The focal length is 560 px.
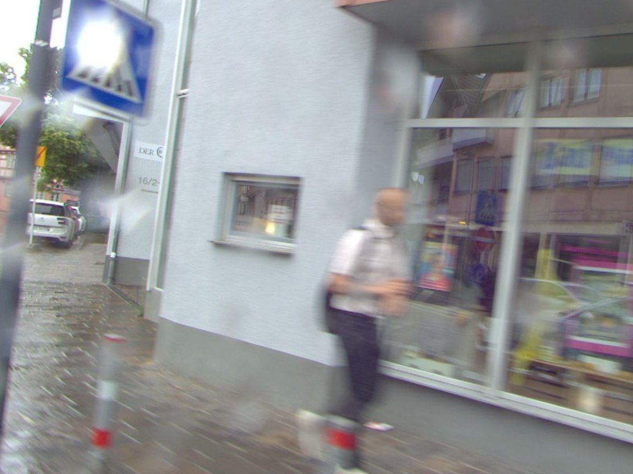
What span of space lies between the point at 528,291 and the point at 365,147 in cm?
329

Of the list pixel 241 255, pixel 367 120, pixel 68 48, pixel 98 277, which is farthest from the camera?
pixel 98 277

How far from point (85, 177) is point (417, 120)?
3399 centimetres

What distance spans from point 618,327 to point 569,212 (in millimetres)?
2986

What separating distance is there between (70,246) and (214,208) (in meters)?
19.5

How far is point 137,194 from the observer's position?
12.9 metres

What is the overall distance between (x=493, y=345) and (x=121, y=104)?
3.62m

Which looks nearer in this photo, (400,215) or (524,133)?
(400,215)

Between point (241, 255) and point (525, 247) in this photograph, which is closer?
point (525, 247)

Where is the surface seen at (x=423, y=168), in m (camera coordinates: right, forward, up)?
(1.05, 5.37, 0.64)

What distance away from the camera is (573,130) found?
13.7 ft

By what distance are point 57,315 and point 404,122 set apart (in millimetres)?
6072

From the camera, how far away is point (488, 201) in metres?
12.7

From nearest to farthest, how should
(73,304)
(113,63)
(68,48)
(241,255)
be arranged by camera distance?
(68,48) → (113,63) → (241,255) → (73,304)

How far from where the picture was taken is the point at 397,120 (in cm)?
508

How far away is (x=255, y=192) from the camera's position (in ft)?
21.5

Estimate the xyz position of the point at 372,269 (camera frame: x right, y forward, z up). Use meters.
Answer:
(0.36, 3.48, -0.19)

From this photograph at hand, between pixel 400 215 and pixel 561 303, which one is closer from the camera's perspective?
pixel 400 215

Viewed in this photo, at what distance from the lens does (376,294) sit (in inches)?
135

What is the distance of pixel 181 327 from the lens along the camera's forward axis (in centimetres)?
596

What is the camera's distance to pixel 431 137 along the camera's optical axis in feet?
17.7

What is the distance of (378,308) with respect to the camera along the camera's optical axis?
350 cm

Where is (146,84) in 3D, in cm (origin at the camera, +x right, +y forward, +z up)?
(-133, 465, 116)
